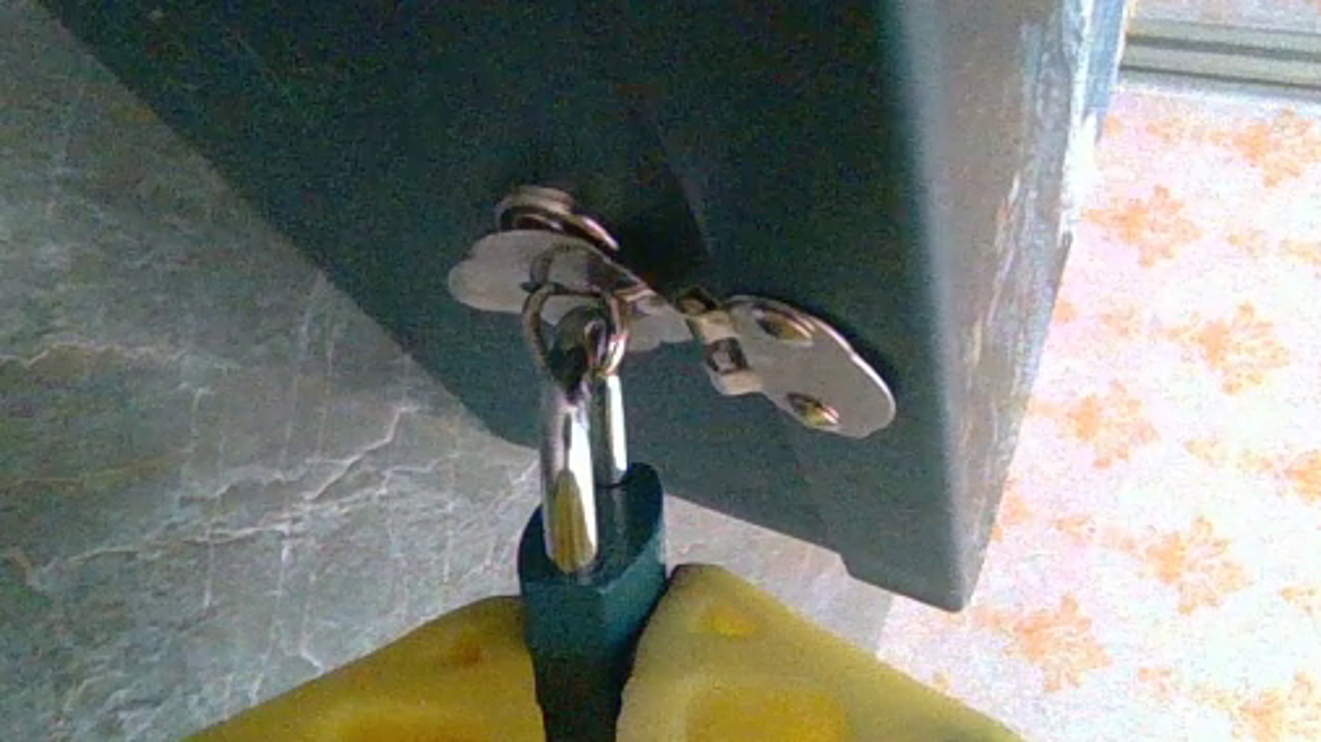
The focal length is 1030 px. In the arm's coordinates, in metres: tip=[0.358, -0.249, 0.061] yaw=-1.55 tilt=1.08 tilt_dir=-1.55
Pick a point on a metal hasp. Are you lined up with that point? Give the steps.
Metal hasp: pixel (794, 364)
Where the gripper would land if it went straight down: (209, 480)
Error right in the picture ≈ 0.011 m
Error up in the picture ≈ 0.027 m
Picture right, in the arm's axes = (cos(yaw), sin(yaw)) = (cos(-1.55), sin(-1.55)) = (0.021, -1.000)
Picture up, in the arm's axes = (-sin(yaw), cos(yaw)) = (1.000, 0.021)
Move = error right × picture right + error up × picture up = 0.011 × (0.021, -1.000) + 0.027 × (1.000, 0.021) = (0.027, -0.010) m
Goal = tip + move = (0.358, -0.249) + (0.027, -0.010) = (0.385, -0.259) m
Distance to move = √(0.027² + (-0.010)²) = 0.029 m
Lined up (within 0.02 m)? 0.029 ≥ 0.02, so no
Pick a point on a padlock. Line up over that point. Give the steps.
Padlock: pixel (599, 544)
Where the gripper would land if it went straight down: (209, 480)
Error right in the picture ≈ -0.006 m (measured in the arm's xy plane; from this camera angle, the point appears right of the landing spot)
Error up in the picture ≈ 0.017 m (measured in the arm's xy plane; from this camera angle, the point appears below the landing spot)
Picture right, in the arm's axes = (cos(yaw), sin(yaw)) = (cos(-1.55), sin(-1.55)) = (0.021, -1.000)
Picture up, in the arm's axes = (-sin(yaw), cos(yaw)) = (1.000, 0.021)
Move = error right × picture right + error up × picture up = -0.006 × (0.021, -1.000) + 0.017 × (1.000, 0.021) = (0.017, 0.006) m
Goal = tip + move = (0.358, -0.249) + (0.017, 0.006) = (0.375, -0.243) m
Distance to move = √(0.017² + 0.006²) = 0.018 m
Already lined up (within 0.02 m)? 0.018 < 0.02, so yes
